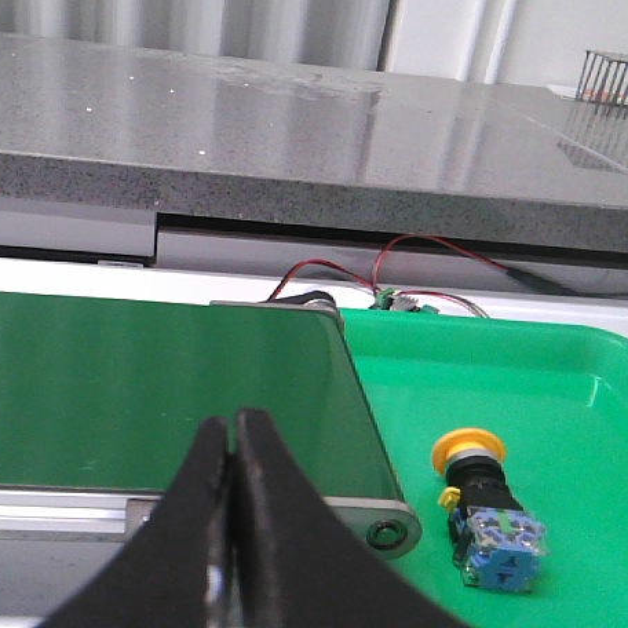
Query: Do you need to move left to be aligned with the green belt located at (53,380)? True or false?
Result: True.
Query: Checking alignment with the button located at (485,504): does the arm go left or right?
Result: right
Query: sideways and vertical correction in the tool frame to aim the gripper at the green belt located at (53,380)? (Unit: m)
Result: 0.09 left, then 0.08 down
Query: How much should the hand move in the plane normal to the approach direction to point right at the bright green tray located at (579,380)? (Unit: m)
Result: 0.24 right, then 0.17 down
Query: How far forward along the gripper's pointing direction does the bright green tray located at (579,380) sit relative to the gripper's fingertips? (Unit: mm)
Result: 334
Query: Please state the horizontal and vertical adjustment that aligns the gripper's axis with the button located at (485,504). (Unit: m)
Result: 0.12 right, then 0.14 down
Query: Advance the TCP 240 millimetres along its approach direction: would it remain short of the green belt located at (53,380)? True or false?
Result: False.
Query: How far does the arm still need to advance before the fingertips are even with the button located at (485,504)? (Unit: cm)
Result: 17
